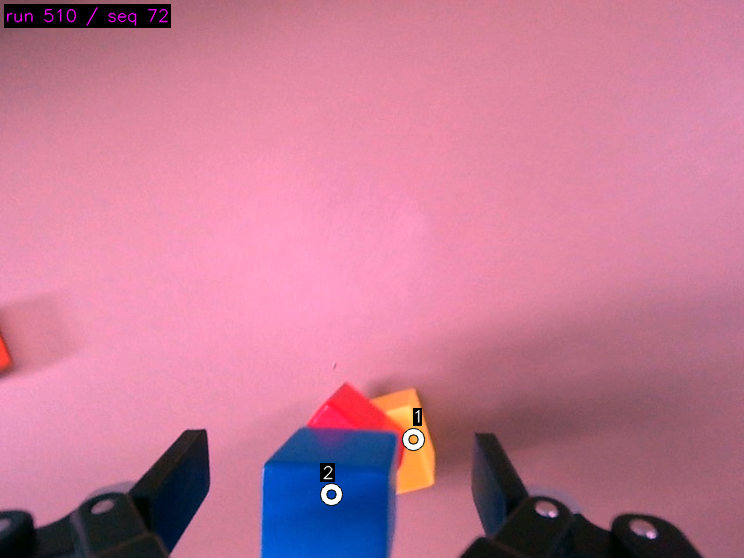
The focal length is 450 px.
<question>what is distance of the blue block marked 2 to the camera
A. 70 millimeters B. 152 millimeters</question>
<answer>B</answer>
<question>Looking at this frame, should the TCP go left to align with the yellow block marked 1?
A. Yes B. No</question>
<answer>B</answer>
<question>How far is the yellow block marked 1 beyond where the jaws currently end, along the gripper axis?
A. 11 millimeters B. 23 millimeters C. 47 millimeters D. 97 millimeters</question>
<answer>D</answer>
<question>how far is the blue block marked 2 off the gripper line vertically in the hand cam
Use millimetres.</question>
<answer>down 11 millimeters</answer>
